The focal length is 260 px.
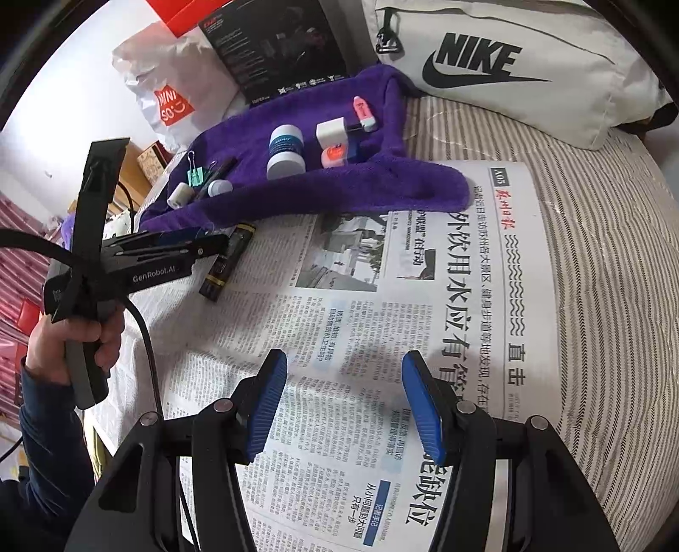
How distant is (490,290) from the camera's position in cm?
13.9

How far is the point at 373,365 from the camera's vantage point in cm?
14.3

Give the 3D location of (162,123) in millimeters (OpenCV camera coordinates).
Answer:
(-372, -336, 352)

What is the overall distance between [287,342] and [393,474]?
10.5 centimetres

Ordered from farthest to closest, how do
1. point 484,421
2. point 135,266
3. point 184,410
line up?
1. point 184,410
2. point 135,266
3. point 484,421

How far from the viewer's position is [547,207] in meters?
0.15

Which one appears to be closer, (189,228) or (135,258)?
(135,258)

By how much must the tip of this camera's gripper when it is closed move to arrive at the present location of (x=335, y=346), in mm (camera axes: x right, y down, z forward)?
(-7, -2, 27)

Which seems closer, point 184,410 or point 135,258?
point 135,258

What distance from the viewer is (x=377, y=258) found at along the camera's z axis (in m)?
0.17

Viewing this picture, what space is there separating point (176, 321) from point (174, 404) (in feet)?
0.27

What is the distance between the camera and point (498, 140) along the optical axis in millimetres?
191

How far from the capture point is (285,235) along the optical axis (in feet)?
0.70

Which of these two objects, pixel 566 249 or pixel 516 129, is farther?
pixel 516 129

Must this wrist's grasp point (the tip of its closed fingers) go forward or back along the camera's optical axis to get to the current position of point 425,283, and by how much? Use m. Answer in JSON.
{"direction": "forward", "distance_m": 0.027}

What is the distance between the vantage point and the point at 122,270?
121 millimetres

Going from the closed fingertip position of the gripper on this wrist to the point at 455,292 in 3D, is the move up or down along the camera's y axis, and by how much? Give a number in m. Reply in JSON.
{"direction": "up", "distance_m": 0.034}

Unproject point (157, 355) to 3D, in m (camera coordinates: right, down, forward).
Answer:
(-0.180, 0.064, 0.198)

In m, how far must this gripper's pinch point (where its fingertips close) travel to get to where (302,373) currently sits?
0.04

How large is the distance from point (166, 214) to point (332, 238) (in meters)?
0.21

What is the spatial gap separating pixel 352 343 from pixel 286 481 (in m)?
0.10

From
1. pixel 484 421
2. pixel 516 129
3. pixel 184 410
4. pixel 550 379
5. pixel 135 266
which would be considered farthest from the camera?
pixel 516 129

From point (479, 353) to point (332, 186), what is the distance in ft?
0.49

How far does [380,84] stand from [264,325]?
29.7cm

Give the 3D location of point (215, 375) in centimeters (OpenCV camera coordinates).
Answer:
(-9.5, 6.3, 16.7)

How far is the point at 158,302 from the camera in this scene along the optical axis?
23.6 cm

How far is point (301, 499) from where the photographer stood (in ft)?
0.39
